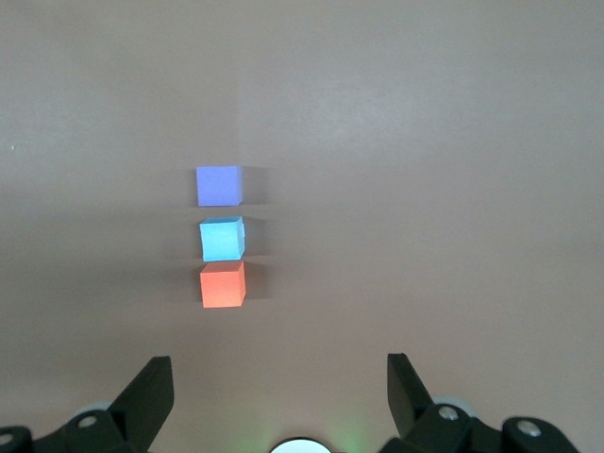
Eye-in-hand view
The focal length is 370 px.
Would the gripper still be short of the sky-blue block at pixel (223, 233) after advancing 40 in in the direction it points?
Nope
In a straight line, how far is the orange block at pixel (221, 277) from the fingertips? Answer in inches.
17.5 in
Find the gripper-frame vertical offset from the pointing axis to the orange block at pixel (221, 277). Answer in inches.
2.8 in down
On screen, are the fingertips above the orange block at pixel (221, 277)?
Nope
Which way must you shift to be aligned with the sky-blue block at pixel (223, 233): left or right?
Left
